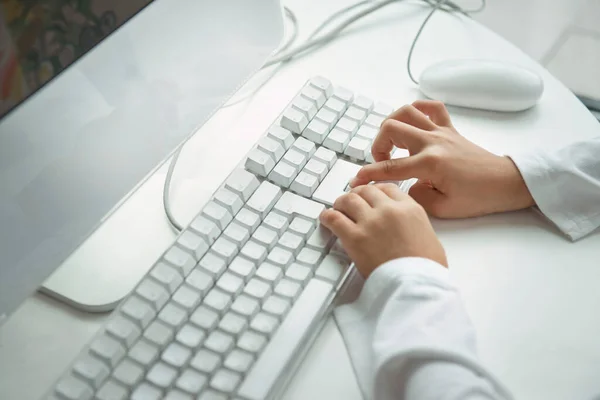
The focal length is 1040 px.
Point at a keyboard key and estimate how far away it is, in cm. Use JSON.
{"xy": [332, 268], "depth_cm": 72.5}
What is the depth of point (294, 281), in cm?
71.1
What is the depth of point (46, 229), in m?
0.681
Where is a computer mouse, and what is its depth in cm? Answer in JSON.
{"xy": [482, 85], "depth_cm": 84.5}
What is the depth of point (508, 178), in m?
0.779
